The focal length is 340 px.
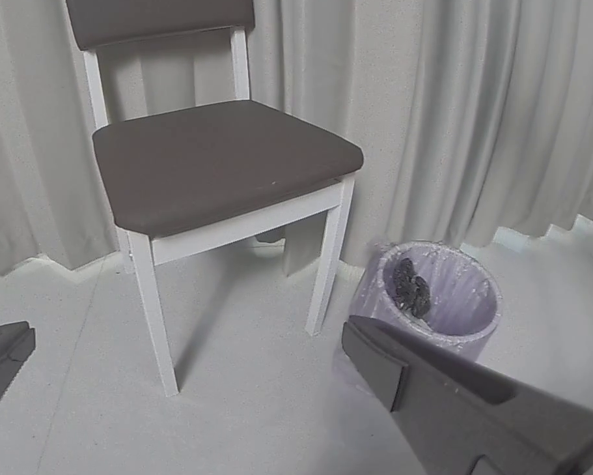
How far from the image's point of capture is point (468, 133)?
754 mm

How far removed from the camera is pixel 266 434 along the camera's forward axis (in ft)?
1.96

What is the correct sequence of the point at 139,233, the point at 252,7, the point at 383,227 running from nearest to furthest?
the point at 139,233 < the point at 252,7 < the point at 383,227

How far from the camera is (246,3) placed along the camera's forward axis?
59.3 centimetres

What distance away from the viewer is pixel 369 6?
600 millimetres

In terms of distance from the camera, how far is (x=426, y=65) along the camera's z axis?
71.7cm

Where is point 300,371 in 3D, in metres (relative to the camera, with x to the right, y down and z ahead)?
(0.018, 0.275, 0.710)

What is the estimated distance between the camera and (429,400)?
0.08m

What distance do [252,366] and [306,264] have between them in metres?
0.34

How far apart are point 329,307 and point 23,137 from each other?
82.1 centimetres

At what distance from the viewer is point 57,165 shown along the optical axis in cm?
61.8

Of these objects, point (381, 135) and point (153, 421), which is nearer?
point (153, 421)

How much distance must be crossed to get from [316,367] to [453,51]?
70.3cm

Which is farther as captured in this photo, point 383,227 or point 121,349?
point 383,227

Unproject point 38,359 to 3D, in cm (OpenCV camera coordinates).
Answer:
(-52.8, 30.3, 58.9)

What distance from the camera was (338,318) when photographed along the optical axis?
0.83 m

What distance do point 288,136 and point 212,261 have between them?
516 mm

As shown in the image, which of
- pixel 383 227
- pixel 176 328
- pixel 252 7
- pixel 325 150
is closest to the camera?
pixel 325 150

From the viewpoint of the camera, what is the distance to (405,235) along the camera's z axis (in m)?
0.97

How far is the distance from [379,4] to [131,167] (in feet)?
1.87

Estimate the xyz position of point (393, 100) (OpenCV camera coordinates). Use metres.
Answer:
(0.217, -0.275, 0.692)

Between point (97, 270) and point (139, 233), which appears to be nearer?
point (139, 233)

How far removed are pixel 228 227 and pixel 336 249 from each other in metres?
0.27
